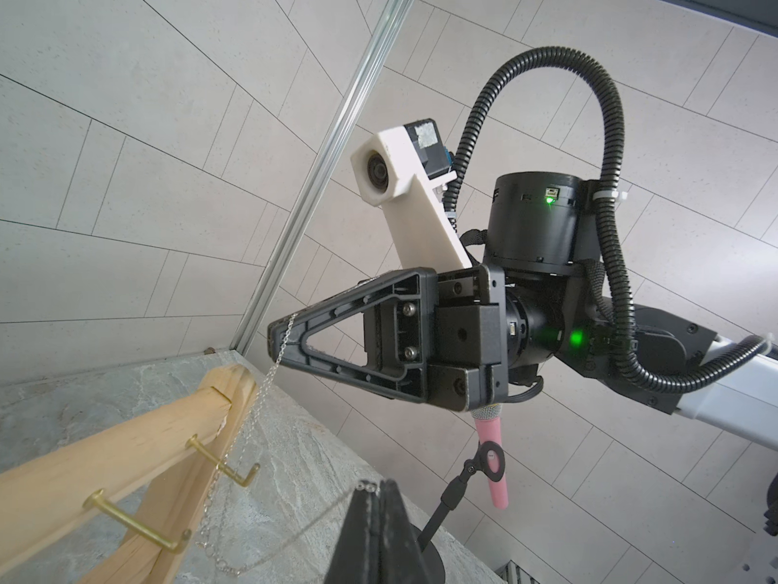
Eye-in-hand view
the brass hook @ (194, 443) left-right relation to gripper	Left.
